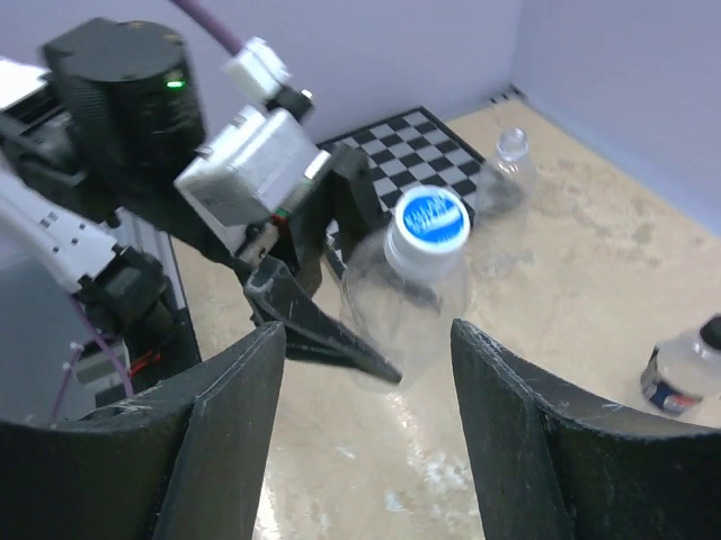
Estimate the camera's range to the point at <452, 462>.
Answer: 455 mm
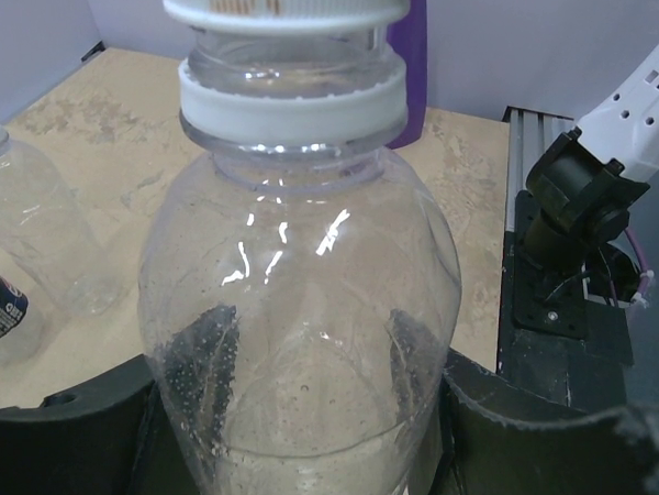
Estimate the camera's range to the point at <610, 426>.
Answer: 38 mm
